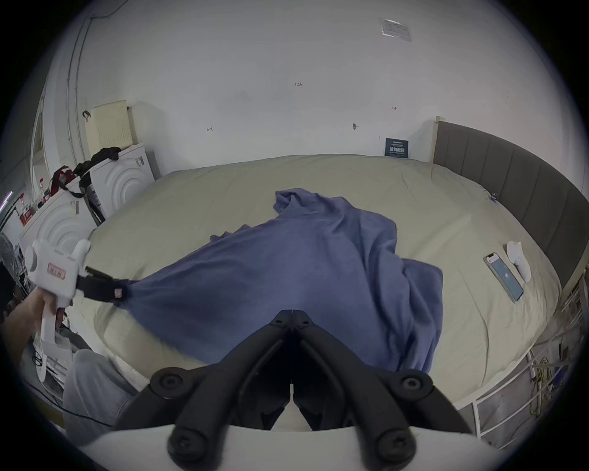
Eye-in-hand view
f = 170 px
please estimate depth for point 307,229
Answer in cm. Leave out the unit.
35.5
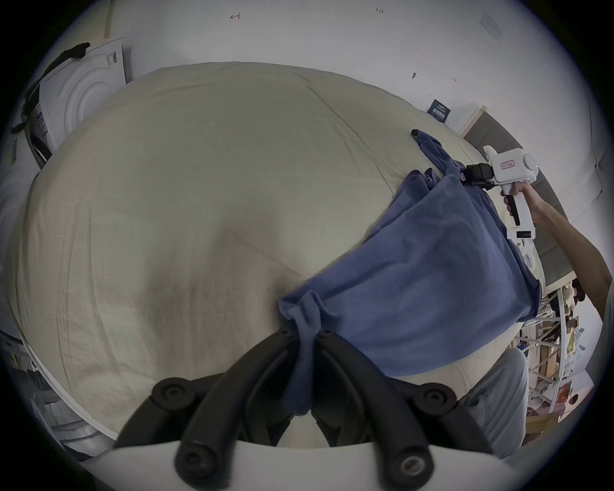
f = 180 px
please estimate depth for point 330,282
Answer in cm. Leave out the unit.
12.8
